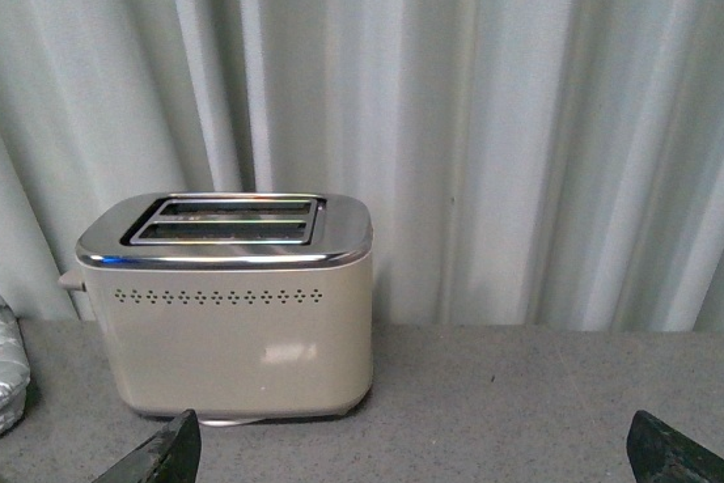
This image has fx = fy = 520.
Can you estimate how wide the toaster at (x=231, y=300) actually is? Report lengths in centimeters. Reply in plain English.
23.6 centimetres, roughly.

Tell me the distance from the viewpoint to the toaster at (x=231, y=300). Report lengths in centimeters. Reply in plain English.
Maybe 42.1 centimetres.

